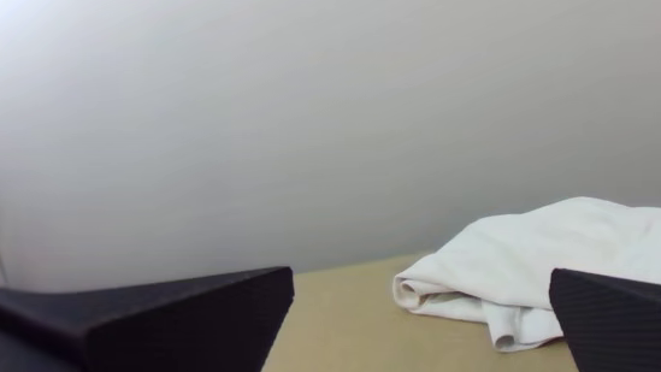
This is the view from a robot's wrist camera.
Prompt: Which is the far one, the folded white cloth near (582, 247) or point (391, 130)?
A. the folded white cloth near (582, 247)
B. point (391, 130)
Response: B

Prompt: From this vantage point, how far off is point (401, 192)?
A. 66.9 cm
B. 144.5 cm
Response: A

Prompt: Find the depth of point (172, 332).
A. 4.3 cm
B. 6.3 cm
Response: B

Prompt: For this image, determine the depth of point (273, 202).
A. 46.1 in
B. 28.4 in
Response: B

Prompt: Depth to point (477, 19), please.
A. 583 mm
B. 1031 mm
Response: A

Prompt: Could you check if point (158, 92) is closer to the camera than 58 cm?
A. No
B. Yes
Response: A

